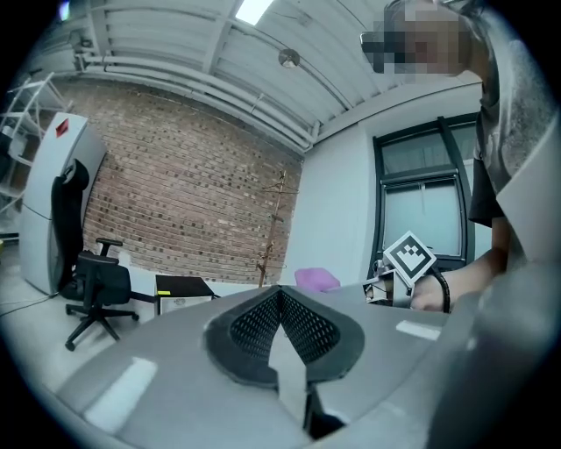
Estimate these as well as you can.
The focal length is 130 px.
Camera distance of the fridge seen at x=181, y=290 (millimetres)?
765 mm
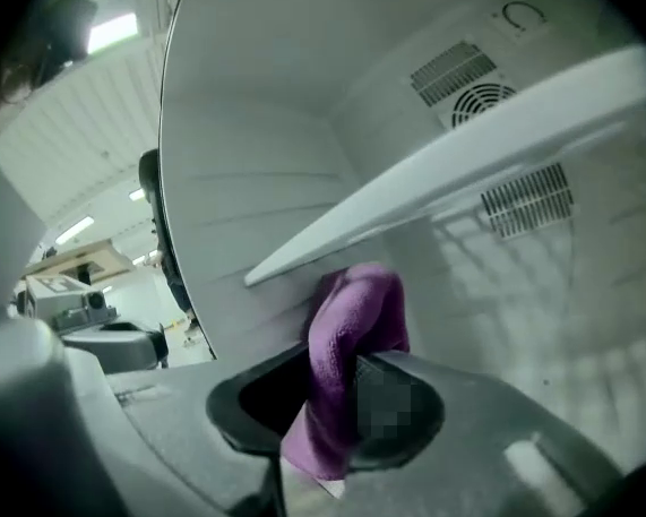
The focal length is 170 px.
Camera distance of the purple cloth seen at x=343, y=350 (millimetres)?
82 mm
